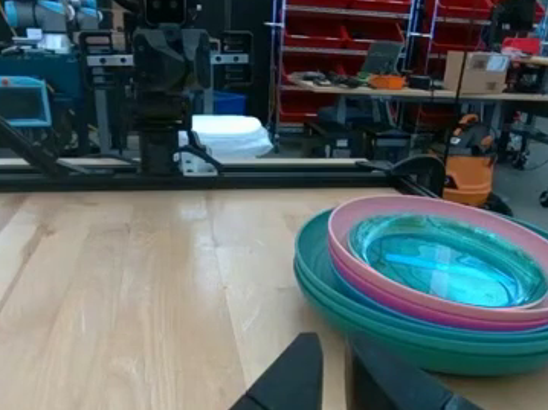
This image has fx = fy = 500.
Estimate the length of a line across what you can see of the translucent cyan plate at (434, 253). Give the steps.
Real size ≈ 15.7 cm
Opposite edges: (352, 231), (547, 287)
Size in pixels = √((547 - 352)² + (287 - 231)²) = 203 px
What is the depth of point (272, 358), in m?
0.371
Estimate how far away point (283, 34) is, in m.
3.526
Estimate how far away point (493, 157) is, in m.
3.166
